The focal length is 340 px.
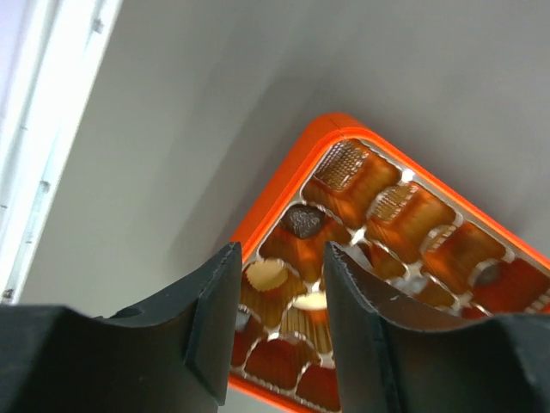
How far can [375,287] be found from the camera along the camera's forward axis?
0.301 ft

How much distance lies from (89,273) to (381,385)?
255 mm

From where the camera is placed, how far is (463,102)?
208 millimetres

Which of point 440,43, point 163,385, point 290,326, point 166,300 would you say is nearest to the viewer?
point 163,385

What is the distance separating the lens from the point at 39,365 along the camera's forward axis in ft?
0.110

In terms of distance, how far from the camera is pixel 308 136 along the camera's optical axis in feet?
0.623

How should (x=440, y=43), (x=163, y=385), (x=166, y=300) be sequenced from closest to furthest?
(x=163, y=385)
(x=166, y=300)
(x=440, y=43)

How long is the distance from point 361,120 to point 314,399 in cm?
20.4

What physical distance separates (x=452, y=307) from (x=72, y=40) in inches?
11.14

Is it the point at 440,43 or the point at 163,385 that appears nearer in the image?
the point at 163,385

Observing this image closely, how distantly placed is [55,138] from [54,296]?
0.428 feet

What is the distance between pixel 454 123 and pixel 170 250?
21.4cm

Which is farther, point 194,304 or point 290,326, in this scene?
point 290,326

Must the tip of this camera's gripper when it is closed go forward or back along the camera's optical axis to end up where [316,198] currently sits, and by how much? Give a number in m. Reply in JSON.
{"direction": "forward", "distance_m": 0.053}

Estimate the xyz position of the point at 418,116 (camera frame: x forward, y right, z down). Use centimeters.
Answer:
(21.1, 8.8, -5.7)

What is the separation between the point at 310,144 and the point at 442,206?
0.294 ft

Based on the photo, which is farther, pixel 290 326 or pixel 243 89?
pixel 290 326

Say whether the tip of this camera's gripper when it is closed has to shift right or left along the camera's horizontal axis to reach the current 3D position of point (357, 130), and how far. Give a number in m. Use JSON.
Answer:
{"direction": "right", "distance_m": 0.037}

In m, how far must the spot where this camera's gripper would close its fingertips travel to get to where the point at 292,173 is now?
0.044

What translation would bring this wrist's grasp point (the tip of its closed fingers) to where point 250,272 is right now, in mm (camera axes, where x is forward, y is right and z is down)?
(79, -21, 25)

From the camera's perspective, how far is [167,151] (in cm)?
21.9

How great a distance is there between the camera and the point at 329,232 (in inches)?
8.77

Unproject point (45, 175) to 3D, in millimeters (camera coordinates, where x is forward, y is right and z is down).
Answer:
(228, -161, -22)

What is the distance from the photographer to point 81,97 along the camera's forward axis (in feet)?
0.674

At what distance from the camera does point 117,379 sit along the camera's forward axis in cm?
4.8

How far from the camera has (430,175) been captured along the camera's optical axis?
17.6cm

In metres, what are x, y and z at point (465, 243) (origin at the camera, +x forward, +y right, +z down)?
(0.223, 0.125, 0.024)
